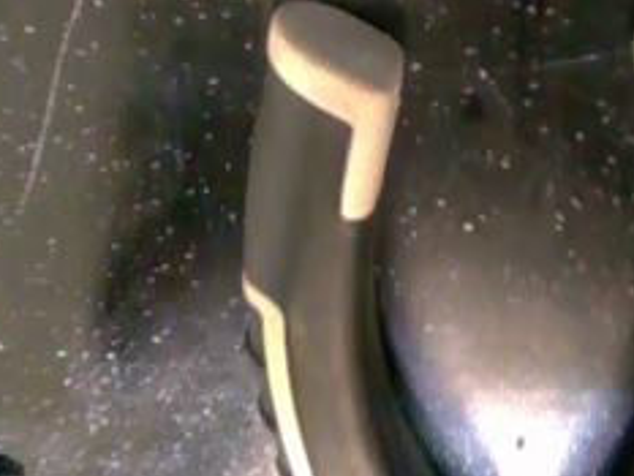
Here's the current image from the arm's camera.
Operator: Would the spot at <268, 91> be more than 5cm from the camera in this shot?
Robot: yes
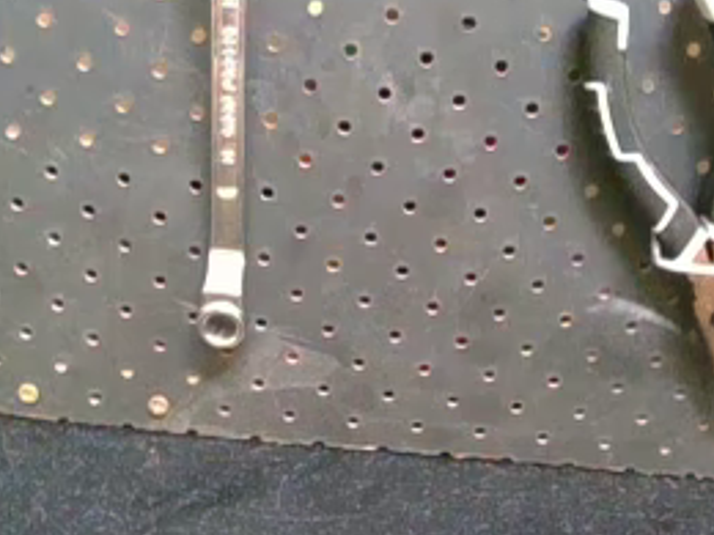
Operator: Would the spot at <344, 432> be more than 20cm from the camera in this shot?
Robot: yes
